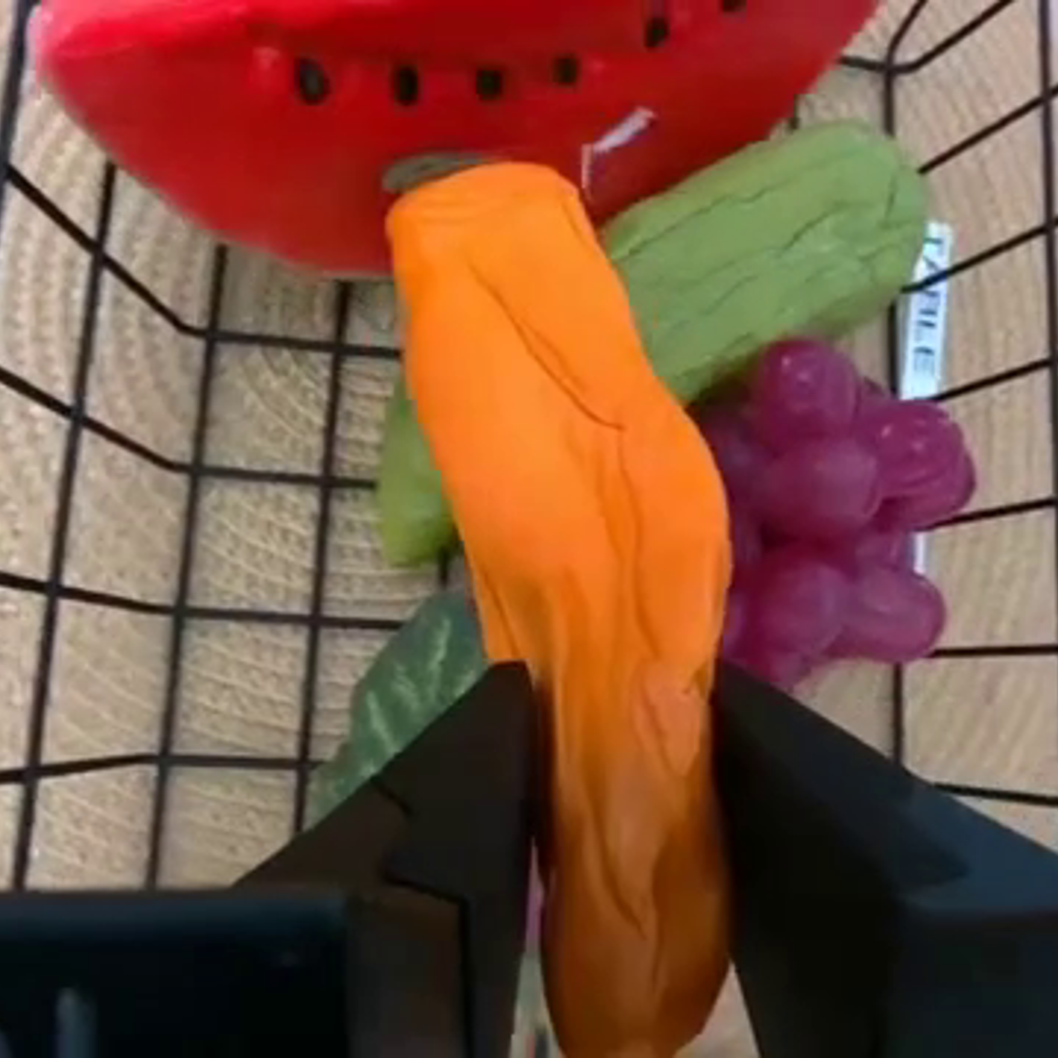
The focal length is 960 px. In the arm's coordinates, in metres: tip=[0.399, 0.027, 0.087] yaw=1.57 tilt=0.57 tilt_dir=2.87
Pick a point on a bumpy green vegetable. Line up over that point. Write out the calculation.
Bumpy green vegetable: pixel (762, 254)
Where the gripper would land: (608, 705)
Gap right in the picture ≈ 0.042 m
Gap up in the picture ≈ 0.083 m
Picture right, in the arm's axes = (cos(yaw), sin(yaw)) = (cos(1.57), sin(1.57)) = (0.001, 1.000)
Picture up, in the arm's axes = (-sin(yaw), cos(yaw)) = (-1.000, 0.001)
Move = gap right × picture right + gap up × picture up = 0.042 × (0.001, 1.000) + 0.083 × (-1.000, 0.001) = (-0.083, 0.042) m
Goal = tip + move = (0.399, 0.027) + (-0.083, 0.042) = (0.316, 0.069) m
Length of the move = √((-0.083)² + 0.042²) = 0.093 m
Lined up to begin with (within 0.02 m)? 0.093 ≥ 0.02, so no
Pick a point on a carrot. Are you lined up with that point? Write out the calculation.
Carrot: pixel (580, 474)
Where the gripper would land: (608, 705)
Gap right in the picture ≈ -0.007 m
Gap up in the picture ≈ 0.023 m
Picture right, in the arm's axes = (cos(yaw), sin(yaw)) = (cos(1.57), sin(1.57)) = (0.001, 1.000)
Picture up, in the arm's axes = (-sin(yaw), cos(yaw)) = (-1.000, 0.001)
Move = gap right × picture right + gap up × picture up = -0.007 × (0.001, 1.000) + 0.023 × (-1.000, 0.001) = (-0.023, -0.007) m
Goal = tip + move = (0.399, 0.027) + (-0.023, -0.007) = (0.376, 0.020) m
Length of the move = √((-0.023)² + (-0.007)²) = 0.024 m
Lined up (within 0.02 m)? 0.024 ≥ 0.02, so no
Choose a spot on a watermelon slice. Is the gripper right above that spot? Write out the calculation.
Watermelon slice: pixel (260, 101)
Where the gripper would land: (608, 705)
Gap right in the picture ≈ -0.045 m
Gap up in the picture ≈ 0.086 m
Picture right, in the arm's axes = (cos(yaw), sin(yaw)) = (cos(1.57), sin(1.57)) = (0.001, 1.000)
Picture up, in the arm's axes = (-sin(yaw), cos(yaw)) = (-1.000, 0.001)
Move = gap right × picture right + gap up × picture up = -0.045 × (0.001, 1.000) + 0.086 × (-1.000, 0.001) = (-0.086, -0.045) m
Goal = tip + move = (0.399, 0.027) + (-0.086, -0.045) = (0.313, -0.018) m
Length of the move = √((-0.086)² + (-0.045)²) = 0.097 m
Lined up (within 0.02 m)? 0.097 ≥ 0.02, so no
